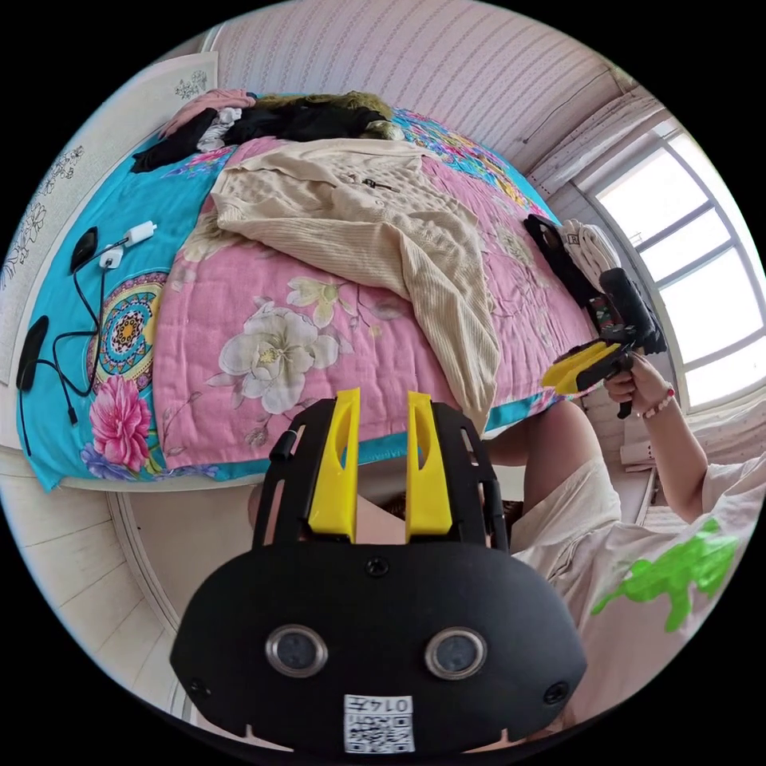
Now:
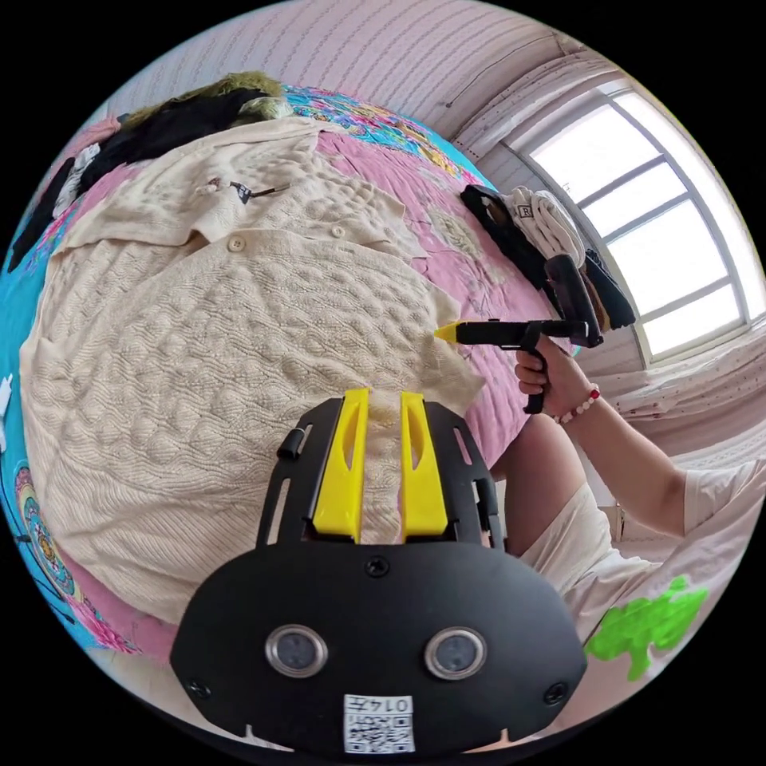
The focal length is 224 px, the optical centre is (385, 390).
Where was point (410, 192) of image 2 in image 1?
[484, 212]
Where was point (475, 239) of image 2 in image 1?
[529, 254]
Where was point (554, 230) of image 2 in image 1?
[596, 256]
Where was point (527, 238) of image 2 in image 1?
[573, 261]
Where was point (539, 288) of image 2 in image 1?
[582, 305]
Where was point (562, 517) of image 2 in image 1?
[577, 476]
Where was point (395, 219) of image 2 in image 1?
[470, 226]
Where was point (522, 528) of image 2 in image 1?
[539, 485]
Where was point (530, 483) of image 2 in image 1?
[551, 447]
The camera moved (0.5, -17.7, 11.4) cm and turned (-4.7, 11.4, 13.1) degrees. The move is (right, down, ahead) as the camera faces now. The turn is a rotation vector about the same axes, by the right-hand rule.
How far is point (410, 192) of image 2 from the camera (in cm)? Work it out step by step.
Match in image 1: (484, 212)
Lens distortion: too large to triangulate
Depth ≈ 39.5 cm
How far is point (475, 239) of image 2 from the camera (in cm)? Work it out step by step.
Match in image 1: (529, 254)
Lens distortion: too large to triangulate
Depth ≈ 46.7 cm
